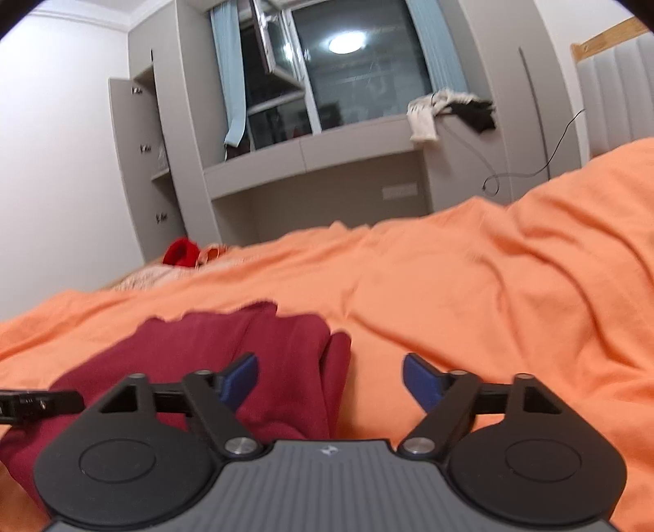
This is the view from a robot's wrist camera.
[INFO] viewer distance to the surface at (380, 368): 21.1 centimeters
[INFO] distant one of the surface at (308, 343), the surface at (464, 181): the surface at (464, 181)
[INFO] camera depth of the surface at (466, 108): 128.2 centimeters
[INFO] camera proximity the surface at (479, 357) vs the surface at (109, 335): the surface at (479, 357)
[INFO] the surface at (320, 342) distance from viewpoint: 19.0 centimeters
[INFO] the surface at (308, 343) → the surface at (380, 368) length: 6.0 centimeters
